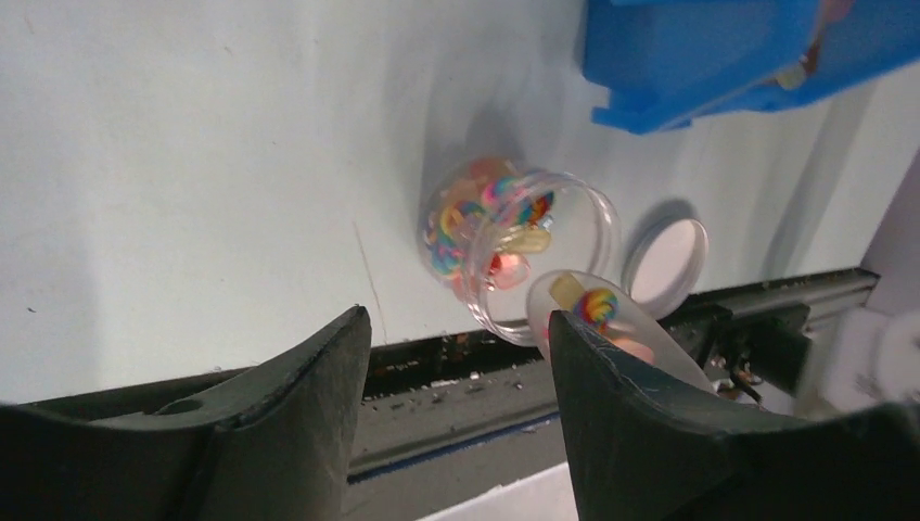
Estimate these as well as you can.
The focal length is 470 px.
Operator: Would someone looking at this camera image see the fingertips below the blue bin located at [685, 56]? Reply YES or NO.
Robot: YES.
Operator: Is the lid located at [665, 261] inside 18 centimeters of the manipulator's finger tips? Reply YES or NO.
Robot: NO.
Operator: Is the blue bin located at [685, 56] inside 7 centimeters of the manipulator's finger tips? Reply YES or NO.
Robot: NO.
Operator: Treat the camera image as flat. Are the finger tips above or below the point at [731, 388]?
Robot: Above.
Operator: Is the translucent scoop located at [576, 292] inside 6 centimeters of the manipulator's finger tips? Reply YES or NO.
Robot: NO.
